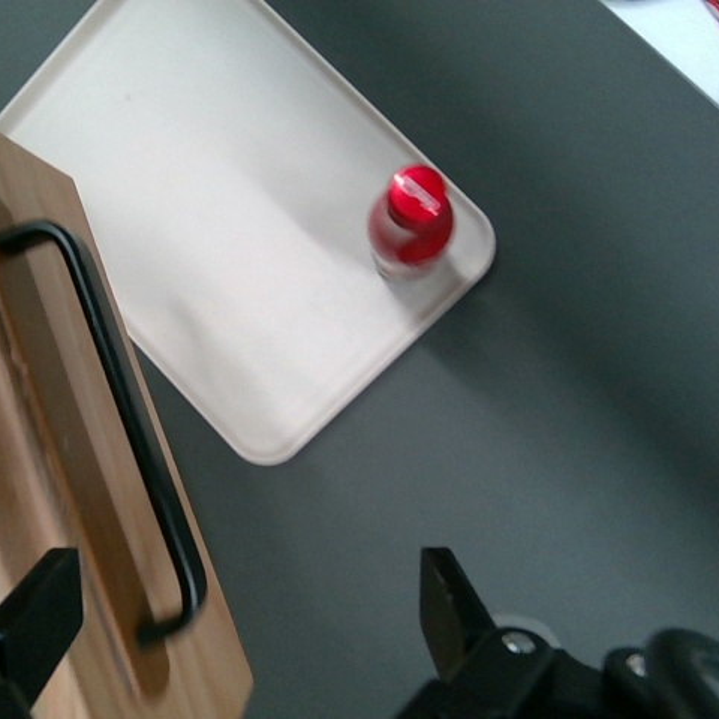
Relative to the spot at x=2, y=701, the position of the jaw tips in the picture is higher.
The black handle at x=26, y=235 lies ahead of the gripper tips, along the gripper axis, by 7cm.
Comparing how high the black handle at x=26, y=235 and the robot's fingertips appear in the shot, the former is higher.
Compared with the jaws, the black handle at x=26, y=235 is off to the left.
